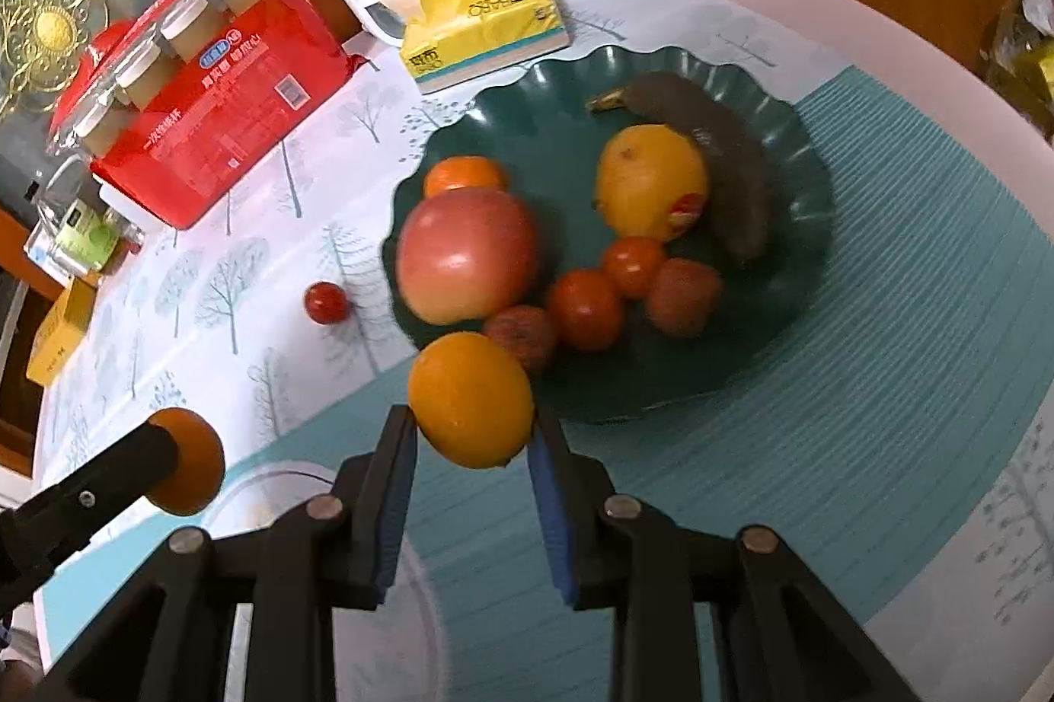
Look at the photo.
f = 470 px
### Turn this picture upside down. Is the apple at [466, 253] then on the left or right of the dark banana at [721, 154]?
Right.

### In a mirror-image copy of this photo, is the yellow citrus at [653, 181] to the left or right of the apple at [466, 253]?
Left.

### Suppose one were moved onto the camera's line of sight to the other, both keeping their distances. Which of the cherry tomato at [327, 303] or the yellow citrus at [653, 181] would do the blocking?
The yellow citrus.

### To start with the rightmost of the two items in the image, which should the arm pick up, the yellow citrus at [653, 181] or the cherry tomato at [327, 303]?
The yellow citrus.

### Assuming the cherry tomato at [327, 303] and the yellow citrus at [653, 181] were identical in real size, which would cover more pixels, the cherry tomato at [327, 303] or the yellow citrus at [653, 181]?
The yellow citrus.

### Which half of the picture (right or left) would you mask so that the dark banana at [721, 154] stays visible?
Left.

